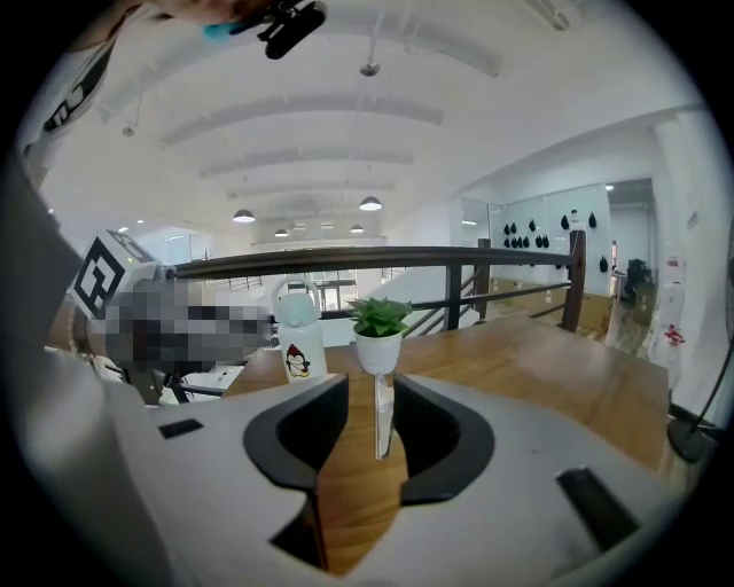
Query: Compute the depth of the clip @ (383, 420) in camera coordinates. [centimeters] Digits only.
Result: 22.9
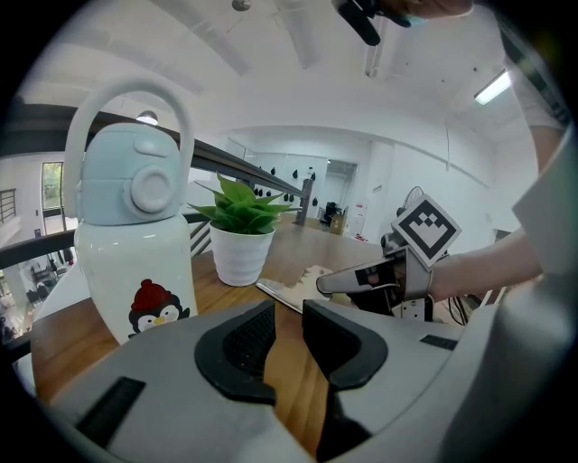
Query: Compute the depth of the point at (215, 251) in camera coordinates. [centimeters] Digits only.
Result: 19.6
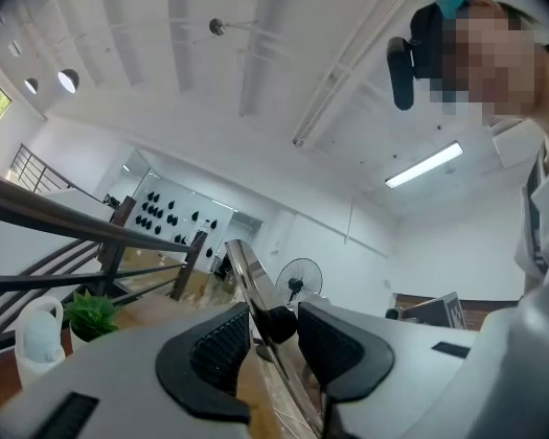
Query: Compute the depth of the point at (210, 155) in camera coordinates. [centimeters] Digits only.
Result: 243.7
